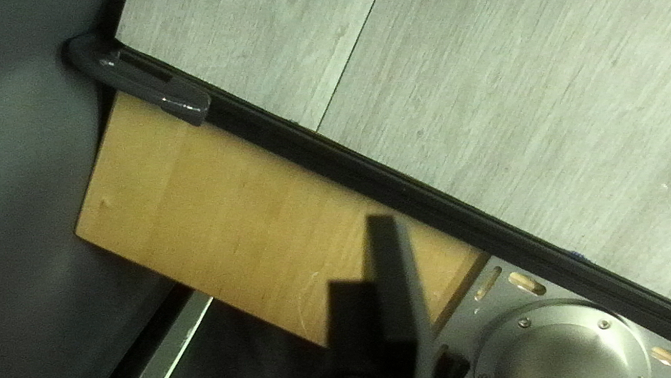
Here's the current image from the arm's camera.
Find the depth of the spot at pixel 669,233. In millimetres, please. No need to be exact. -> 539
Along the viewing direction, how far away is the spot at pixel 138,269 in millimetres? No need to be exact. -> 593
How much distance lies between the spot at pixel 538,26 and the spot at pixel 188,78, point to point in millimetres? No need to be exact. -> 226
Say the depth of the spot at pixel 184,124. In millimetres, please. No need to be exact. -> 479
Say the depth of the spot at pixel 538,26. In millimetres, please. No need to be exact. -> 508
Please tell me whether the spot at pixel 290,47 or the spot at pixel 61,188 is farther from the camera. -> spot at pixel 290,47
